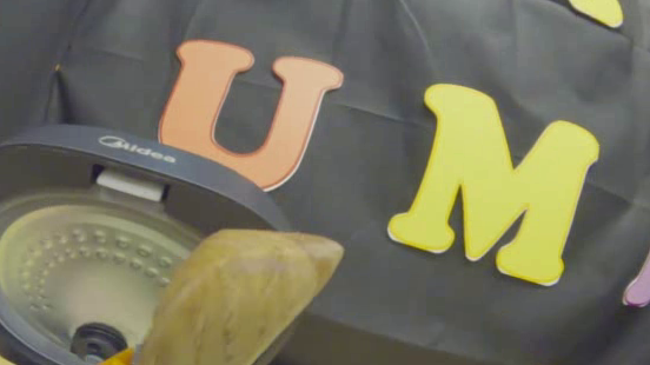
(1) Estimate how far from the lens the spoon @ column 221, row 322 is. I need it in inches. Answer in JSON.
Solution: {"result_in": 2.8}
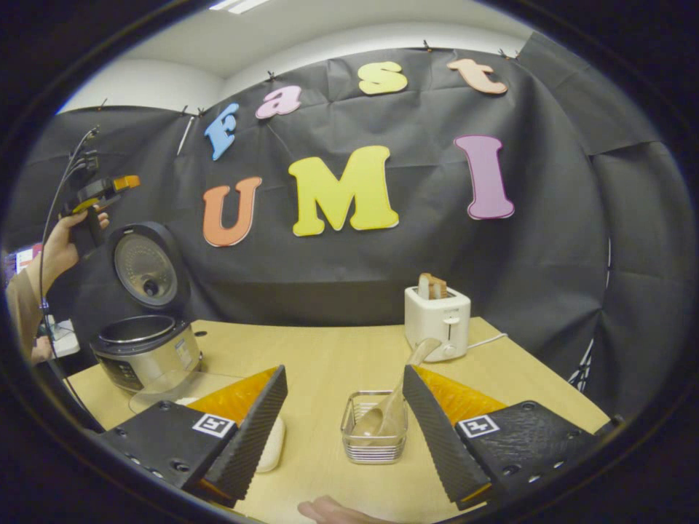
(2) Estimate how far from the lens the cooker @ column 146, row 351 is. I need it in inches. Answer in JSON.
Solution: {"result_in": 10.7}
